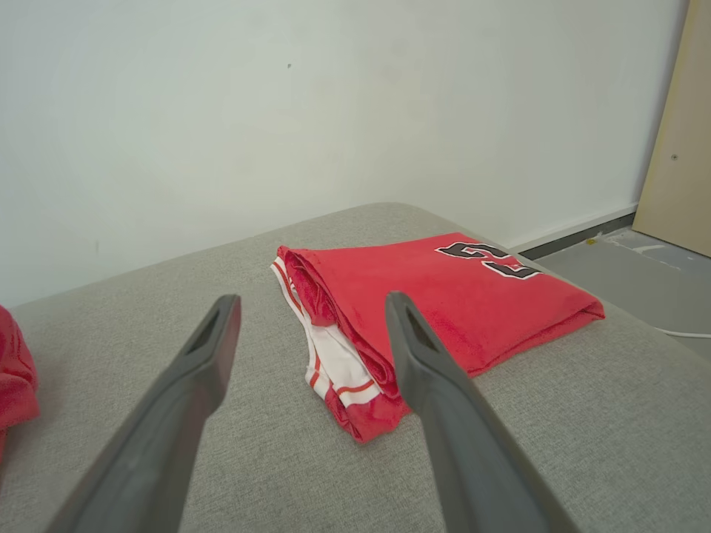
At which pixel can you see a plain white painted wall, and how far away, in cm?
[221,112], 56.5 cm

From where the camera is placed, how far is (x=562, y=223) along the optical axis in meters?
0.937

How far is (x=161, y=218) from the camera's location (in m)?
0.583

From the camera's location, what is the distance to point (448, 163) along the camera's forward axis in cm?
74.9

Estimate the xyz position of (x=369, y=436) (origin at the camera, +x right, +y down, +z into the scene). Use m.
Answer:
(0.008, 0.095, 0.197)

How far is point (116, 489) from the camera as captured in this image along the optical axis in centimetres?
4.9

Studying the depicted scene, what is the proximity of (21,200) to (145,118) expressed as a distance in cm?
22.4

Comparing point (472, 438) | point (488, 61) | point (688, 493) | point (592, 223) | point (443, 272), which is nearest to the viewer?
point (472, 438)

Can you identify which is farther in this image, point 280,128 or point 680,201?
point 680,201

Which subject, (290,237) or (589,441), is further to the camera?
(290,237)

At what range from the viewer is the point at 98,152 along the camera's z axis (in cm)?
51.7

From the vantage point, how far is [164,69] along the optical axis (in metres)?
0.517

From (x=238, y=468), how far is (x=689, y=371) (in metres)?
0.293

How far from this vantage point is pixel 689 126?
0.858m

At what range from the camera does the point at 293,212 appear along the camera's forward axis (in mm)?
665

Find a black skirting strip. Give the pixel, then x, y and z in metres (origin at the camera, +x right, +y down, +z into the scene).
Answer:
(561, 245), at (0.508, -0.051, 0.937)

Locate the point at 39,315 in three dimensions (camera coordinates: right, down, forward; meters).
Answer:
(-0.340, 0.052, 0.352)

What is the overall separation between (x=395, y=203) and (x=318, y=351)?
1.197 feet

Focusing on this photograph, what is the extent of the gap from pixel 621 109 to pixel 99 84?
3.403 ft
